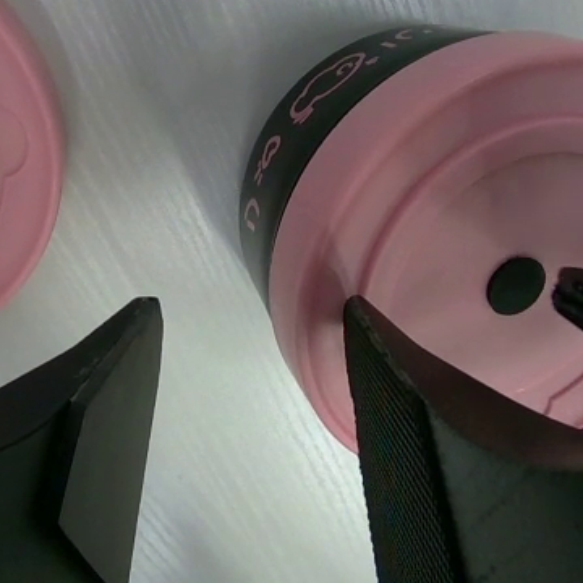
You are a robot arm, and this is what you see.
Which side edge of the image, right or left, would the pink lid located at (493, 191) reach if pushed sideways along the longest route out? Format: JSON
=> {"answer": "left"}
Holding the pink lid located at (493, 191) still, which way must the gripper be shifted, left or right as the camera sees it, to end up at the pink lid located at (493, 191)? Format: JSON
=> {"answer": "right"}
